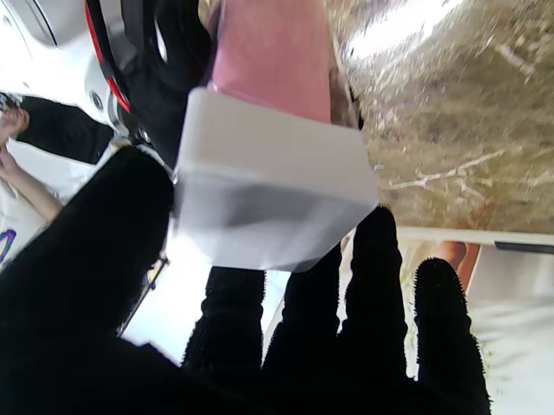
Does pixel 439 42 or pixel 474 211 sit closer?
pixel 439 42

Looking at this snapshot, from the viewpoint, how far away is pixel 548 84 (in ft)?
0.86

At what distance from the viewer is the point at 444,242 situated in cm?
72.9

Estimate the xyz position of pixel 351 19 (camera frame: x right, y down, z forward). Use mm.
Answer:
(70, -176, 297)

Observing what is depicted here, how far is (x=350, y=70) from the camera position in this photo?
0.35 meters

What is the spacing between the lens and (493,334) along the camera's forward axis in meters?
0.55

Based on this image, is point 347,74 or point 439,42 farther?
point 347,74

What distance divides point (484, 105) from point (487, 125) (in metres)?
0.03

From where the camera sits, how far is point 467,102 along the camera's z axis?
32.0 cm

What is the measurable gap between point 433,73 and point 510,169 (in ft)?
0.57

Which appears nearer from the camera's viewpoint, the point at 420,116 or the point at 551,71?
the point at 551,71

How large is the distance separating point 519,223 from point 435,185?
0.14m

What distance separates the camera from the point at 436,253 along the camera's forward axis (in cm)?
73.3

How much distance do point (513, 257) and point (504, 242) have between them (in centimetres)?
3.2

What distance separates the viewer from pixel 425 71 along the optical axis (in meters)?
0.31

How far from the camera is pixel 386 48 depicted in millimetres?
308

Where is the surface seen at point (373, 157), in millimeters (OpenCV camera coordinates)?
(156, -81, 512)
